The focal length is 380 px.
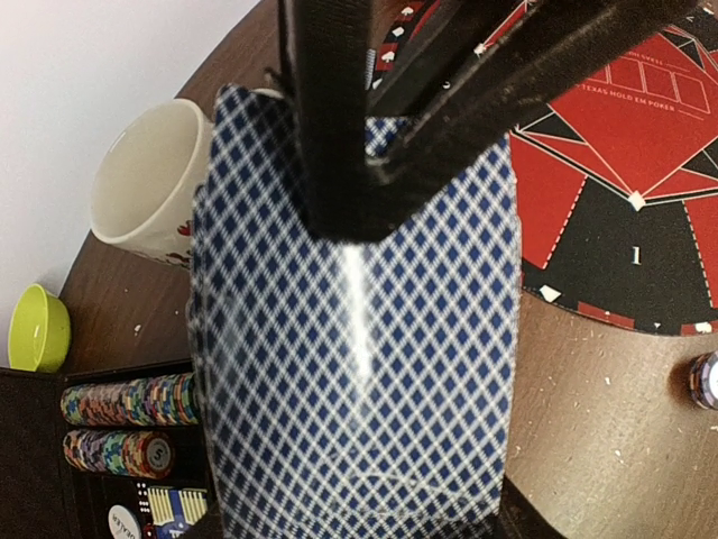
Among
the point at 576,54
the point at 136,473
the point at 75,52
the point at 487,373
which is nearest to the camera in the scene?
the point at 576,54

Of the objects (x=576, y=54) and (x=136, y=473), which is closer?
(x=576, y=54)

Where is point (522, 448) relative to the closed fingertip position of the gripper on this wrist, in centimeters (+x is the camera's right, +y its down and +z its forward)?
(9.7, 5.6, 12.0)

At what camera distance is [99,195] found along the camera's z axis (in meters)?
0.188

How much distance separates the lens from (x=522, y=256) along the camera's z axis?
246 mm

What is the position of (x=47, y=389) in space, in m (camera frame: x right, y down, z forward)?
(-0.331, 0.111, 0.279)

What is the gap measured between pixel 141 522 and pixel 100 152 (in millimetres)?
412

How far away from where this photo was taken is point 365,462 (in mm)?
64

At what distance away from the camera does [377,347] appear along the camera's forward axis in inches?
2.53

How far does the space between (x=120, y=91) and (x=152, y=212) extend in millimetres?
266

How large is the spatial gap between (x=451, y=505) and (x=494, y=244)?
0.167ft

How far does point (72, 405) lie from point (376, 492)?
1.135 ft

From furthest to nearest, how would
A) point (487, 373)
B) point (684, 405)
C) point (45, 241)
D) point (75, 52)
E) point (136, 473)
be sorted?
point (45, 241)
point (75, 52)
point (136, 473)
point (684, 405)
point (487, 373)

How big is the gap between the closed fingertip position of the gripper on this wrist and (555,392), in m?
0.175

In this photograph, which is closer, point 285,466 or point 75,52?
point 285,466

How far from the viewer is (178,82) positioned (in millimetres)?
409

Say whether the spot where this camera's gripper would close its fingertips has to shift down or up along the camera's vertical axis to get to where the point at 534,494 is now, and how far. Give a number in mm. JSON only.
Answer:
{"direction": "down", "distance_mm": 87}

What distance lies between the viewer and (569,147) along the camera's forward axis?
10.18 inches

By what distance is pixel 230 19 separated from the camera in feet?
1.381

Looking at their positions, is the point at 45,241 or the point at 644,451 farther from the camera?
the point at 45,241

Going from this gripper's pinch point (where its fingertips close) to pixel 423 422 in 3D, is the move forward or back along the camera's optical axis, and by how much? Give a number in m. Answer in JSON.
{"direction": "back", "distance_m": 0.029}

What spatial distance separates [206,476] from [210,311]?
239 millimetres

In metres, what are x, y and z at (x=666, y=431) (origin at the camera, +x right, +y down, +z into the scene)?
(0.203, 0.103, 0.188)

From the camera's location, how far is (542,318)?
23.4 centimetres

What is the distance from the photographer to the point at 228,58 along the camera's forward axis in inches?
15.91

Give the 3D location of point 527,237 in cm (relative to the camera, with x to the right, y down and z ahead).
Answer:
(11.1, -3.0, 24.9)

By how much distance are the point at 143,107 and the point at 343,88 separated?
0.484 m
